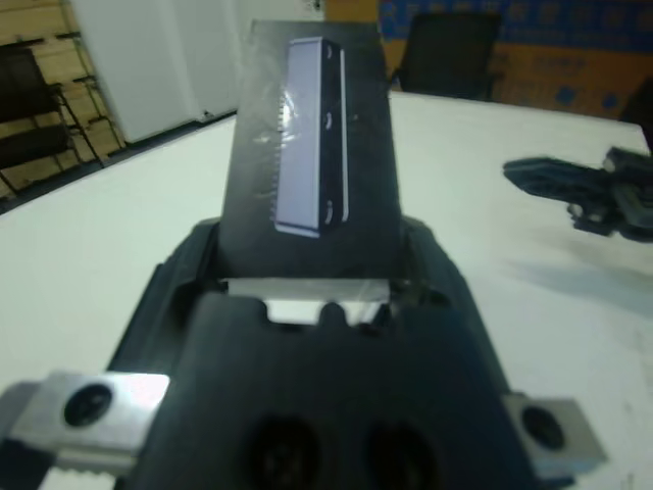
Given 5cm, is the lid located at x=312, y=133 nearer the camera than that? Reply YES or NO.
NO
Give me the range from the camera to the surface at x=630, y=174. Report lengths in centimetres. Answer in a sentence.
Looking through the camera, the surface at x=630, y=174 is about 22.7cm away.
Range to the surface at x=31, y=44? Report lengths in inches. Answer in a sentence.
The depth of the surface at x=31, y=44 is 76.0in.
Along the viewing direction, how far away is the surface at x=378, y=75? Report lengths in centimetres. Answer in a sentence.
The surface at x=378, y=75 sits 11.5cm from the camera.
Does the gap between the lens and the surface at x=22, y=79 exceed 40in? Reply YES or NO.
YES
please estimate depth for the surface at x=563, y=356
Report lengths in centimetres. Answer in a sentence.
The surface at x=563, y=356 is at a depth of 23.0cm.
